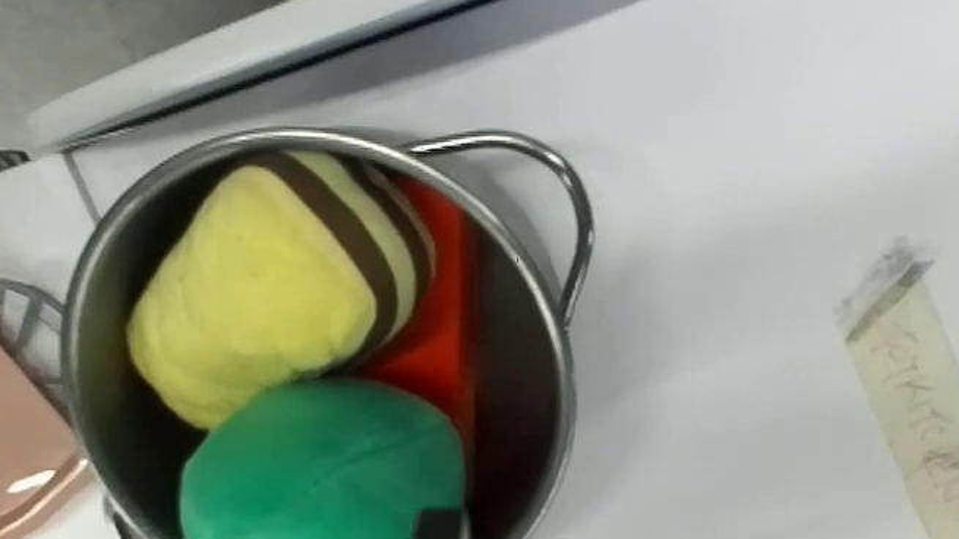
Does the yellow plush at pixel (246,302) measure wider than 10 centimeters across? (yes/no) no
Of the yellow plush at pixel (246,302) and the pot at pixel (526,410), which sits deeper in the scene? pot
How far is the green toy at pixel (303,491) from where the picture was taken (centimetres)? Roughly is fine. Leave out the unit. 23
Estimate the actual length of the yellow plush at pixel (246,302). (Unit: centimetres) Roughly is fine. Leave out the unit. 8
